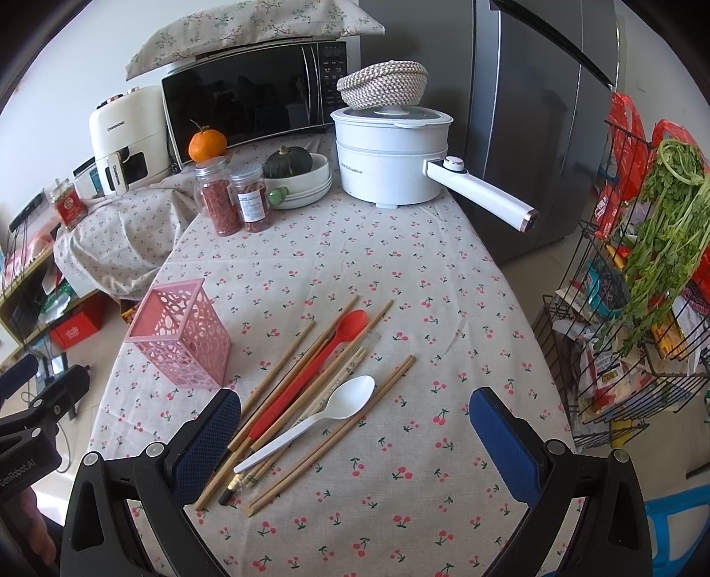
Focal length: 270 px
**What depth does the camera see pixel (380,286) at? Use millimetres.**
It's 367 millimetres away.

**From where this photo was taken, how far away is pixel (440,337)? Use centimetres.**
Maybe 30.7 centimetres.

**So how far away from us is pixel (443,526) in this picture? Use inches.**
Depth: 6.7 inches.

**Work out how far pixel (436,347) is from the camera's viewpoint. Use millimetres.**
The depth is 298 millimetres.

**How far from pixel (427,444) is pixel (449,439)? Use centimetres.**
Close to 2.1 centimetres.

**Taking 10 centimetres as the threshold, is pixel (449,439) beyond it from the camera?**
Yes.

